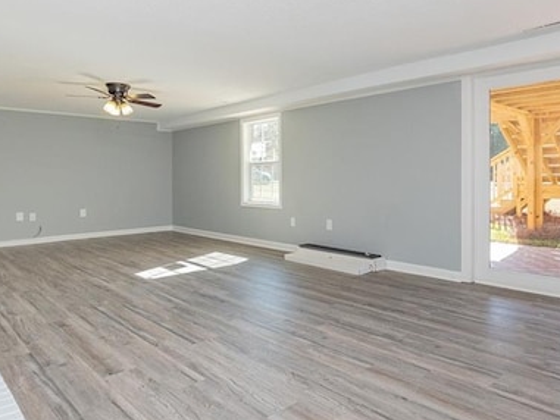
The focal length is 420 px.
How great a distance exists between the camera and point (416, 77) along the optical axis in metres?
4.02

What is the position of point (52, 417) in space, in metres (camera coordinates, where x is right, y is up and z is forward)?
(-0.98, -0.90, 2.08)

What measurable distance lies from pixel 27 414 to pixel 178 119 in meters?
6.36

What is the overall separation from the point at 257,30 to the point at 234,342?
7.44 feet

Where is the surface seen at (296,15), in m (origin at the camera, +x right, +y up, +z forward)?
(0.12, 1.38, 2.87)

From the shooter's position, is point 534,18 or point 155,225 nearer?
point 534,18

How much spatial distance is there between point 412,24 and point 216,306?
2.73 meters

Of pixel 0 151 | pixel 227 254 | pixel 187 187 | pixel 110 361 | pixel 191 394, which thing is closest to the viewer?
pixel 191 394

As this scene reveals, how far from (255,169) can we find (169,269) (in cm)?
233

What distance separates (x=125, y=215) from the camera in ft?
26.9

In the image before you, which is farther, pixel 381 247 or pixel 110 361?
pixel 381 247

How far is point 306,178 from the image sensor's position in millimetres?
5774

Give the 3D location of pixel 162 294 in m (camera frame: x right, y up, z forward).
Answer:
(-1.03, -0.75, 4.04)

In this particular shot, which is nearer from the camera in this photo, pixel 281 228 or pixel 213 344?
pixel 213 344

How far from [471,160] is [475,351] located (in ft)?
6.82

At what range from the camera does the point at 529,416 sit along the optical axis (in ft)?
5.96

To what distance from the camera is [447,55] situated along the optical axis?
371cm

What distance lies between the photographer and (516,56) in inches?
128

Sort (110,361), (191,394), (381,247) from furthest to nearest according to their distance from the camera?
(381,247), (110,361), (191,394)

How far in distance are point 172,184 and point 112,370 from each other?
641cm

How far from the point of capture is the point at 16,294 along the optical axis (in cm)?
424

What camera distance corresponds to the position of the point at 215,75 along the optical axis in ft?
15.3

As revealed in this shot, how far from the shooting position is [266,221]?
649 cm
